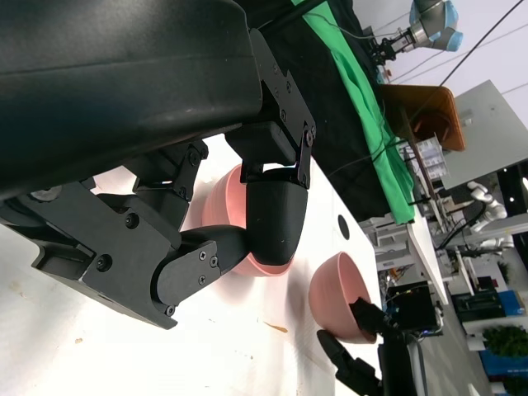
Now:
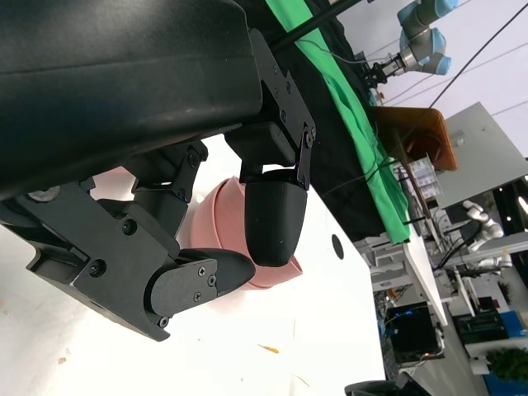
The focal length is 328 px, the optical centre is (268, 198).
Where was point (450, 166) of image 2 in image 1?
[457, 146]
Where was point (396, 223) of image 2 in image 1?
[401, 204]
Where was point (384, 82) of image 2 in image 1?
[393, 58]
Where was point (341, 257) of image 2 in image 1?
[346, 238]
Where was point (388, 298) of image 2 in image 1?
[389, 277]
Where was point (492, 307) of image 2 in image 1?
[491, 286]
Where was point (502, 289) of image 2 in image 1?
[502, 269]
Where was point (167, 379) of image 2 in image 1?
[180, 358]
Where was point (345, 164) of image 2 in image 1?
[351, 144]
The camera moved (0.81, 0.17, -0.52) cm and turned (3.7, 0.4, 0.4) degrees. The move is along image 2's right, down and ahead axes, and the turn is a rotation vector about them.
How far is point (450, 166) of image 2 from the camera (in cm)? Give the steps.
In image 1: (457, 146)
Lens distortion: small
With the camera's turn undone = (457, 146) rotated by (-3.7, -0.4, -0.4) degrees = (452, 166)
Shift in x = 452 − 450 = 2 px, too small to triangulate
Estimated depth ≈ 112.0 cm
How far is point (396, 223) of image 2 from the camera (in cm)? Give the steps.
In image 1: (401, 204)
Lens distortion: small
With the camera's turn undone = (401, 204) rotated by (-3.7, -0.4, -0.4) degrees = (399, 224)
Shift in x = 399 − 396 = 3 px, too small to triangulate
Estimated depth ≈ 110.2 cm
